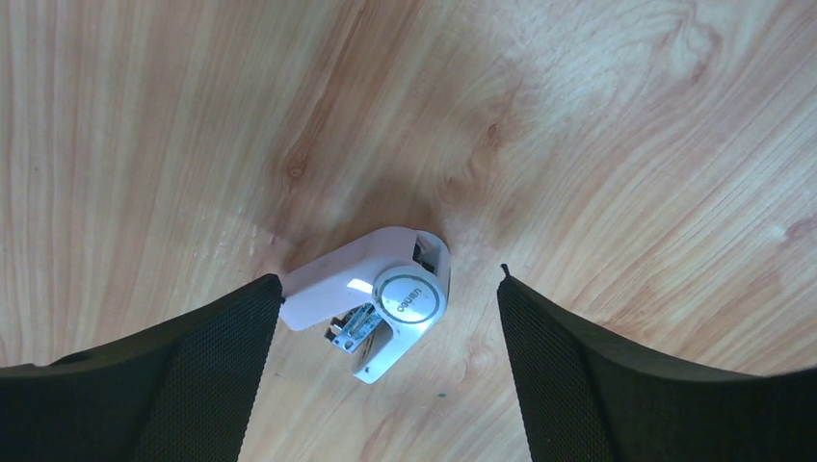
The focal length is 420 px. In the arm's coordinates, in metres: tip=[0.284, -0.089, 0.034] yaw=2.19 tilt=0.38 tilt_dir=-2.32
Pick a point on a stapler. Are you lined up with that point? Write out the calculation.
Stapler: pixel (373, 288)
Going straight down, the gripper lands at: (388, 283)
Gap right in the image ≈ -0.004 m
Gap up in the image ≈ 0.003 m
Image right, in the arm's axes = (cos(yaw), sin(yaw)) = (cos(2.19), sin(2.19)) = (-0.580, 0.814)
Image up, in the arm's axes = (-sin(yaw), cos(yaw)) = (-0.814, -0.580)
Move = gap right × image right + gap up × image up = -0.004 × (-0.580, 0.814) + 0.003 × (-0.814, -0.580) = (0.000, -0.005) m
Target = tip + move = (0.284, -0.089) + (0.000, -0.005) = (0.284, -0.094) m
Length of the move = √(0.000² + (-0.005)²) = 0.005 m
Lined up (within 0.02 m)? 0.005 < 0.02, so yes
